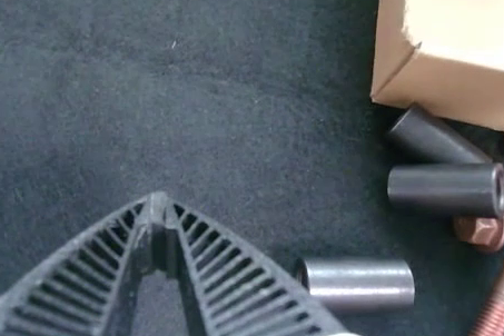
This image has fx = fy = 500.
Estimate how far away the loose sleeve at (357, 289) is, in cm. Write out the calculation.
True size ≈ 1.7 cm
Endpoints: (357, 258), (357, 309)
Size in pixels = 309 − 258 = 51 px
Depth = focal length × true size / size in pixels = 500 × 1.7 / 51 = 16.7 cm
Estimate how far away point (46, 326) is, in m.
0.087
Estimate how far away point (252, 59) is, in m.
0.225
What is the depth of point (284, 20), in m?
0.235
